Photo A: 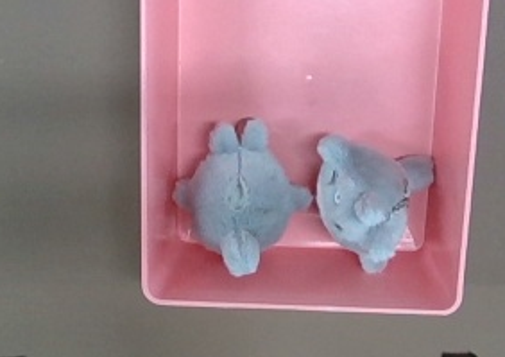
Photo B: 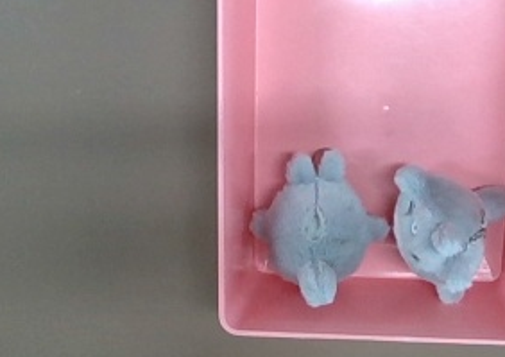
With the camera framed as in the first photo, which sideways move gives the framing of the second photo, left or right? left
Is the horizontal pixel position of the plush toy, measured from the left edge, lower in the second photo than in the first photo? no
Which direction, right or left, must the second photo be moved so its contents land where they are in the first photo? left
